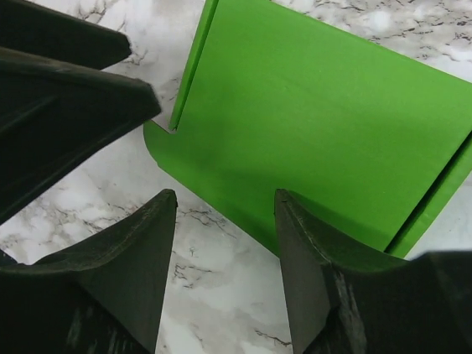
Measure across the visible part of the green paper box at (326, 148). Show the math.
True span: about 12.8 cm
Edges: (180, 89), (447, 198)
Span in pixels = sqrt((447 - 180)^2 + (198 - 89)^2) = 288 px
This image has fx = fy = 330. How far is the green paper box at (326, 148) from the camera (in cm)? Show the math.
Distance = focal length * true span / span in pixels = 330 * 12.8 / 288 = 14.7 cm
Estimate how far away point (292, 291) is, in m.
0.109
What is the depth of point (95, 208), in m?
0.243
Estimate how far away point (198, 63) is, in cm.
16.6
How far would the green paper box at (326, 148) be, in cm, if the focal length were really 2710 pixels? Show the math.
Distance = focal length * true span / span in pixels = 2710 * 12.8 / 288 = 120.4 cm
